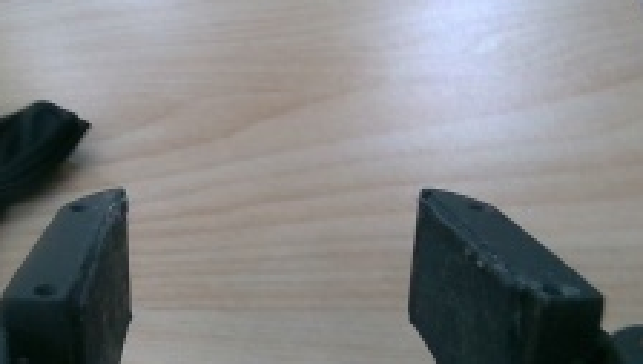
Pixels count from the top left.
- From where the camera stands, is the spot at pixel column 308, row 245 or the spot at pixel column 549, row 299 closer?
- The spot at pixel column 549, row 299.
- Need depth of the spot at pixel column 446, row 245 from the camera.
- ~9.4 cm.
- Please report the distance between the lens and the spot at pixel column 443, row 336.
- ~9.6 cm.
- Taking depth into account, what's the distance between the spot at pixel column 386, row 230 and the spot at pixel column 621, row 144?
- ~6.7 cm.
